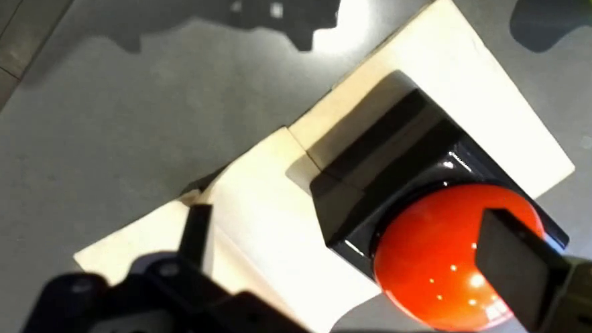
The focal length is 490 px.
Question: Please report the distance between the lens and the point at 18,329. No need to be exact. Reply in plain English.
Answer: Depth: 37 centimetres.

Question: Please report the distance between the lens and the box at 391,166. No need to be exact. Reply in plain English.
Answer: Depth: 28 centimetres.

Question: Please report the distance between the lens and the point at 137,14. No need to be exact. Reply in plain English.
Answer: Depth: 28 centimetres.

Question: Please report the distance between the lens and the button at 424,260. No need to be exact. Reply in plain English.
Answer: Depth: 25 centimetres.

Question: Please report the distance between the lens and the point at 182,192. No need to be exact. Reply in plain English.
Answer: Depth: 33 centimetres.

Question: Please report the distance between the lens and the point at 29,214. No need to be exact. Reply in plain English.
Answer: Depth: 33 centimetres.

